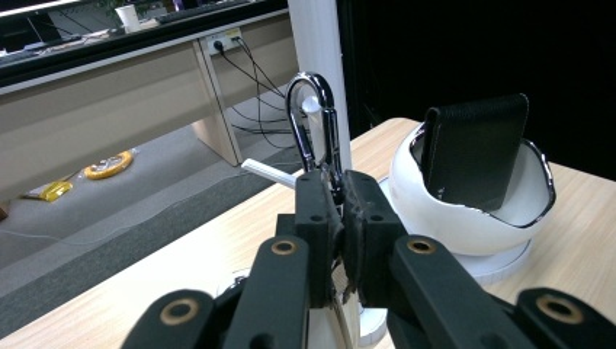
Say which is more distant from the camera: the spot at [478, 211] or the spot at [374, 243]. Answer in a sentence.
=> Between the spot at [478, 211] and the spot at [374, 243], the object deeper in the scene is the spot at [478, 211].
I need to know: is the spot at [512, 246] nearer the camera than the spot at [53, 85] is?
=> Yes
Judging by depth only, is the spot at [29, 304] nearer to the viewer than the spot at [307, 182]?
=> No
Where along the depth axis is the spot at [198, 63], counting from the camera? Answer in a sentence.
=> The spot at [198, 63] appears at a camera distance of 132.8 centimeters.
